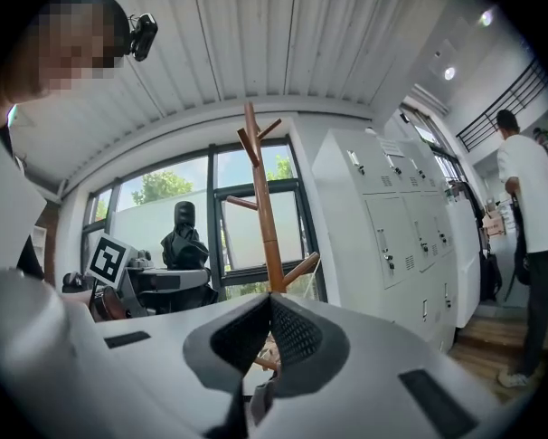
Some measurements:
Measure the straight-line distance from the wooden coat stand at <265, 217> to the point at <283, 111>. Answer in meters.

1.591 m or so.

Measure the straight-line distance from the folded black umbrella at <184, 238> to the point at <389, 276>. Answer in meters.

0.757 m or so.

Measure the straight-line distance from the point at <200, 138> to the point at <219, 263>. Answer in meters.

1.373 m or so.

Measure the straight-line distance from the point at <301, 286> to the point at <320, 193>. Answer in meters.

0.920 m or so.

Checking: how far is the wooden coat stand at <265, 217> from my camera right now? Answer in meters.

Its depth is about 0.293 m.

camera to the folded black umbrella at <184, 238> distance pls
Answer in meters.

Its depth is about 0.201 m.

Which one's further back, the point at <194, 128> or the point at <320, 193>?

The point at <194, 128>, I'd say.

